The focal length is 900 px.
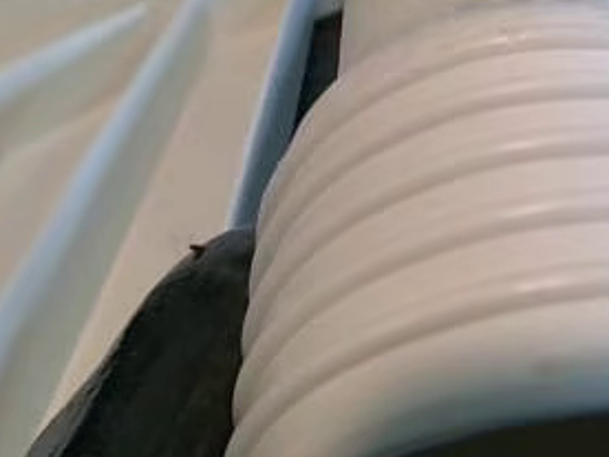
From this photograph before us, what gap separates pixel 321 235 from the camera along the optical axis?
0.200ft

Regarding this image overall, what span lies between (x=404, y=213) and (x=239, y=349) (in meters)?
0.019

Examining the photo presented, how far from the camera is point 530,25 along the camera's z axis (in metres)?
0.061

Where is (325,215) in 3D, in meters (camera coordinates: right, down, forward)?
(0.002, -0.001, 0.061)

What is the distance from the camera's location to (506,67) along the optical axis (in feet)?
0.192

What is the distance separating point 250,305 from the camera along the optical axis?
0.219 feet

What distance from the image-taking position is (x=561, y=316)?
4.9cm

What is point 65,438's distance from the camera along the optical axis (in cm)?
6.5

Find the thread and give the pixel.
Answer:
[565, 376]

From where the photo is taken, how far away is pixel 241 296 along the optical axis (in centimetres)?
7.2

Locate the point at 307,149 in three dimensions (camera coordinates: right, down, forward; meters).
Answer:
(0.000, -0.006, 0.067)

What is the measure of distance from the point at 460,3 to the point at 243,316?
0.100 ft

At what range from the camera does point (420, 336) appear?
0.052 m

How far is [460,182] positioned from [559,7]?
0.063 feet
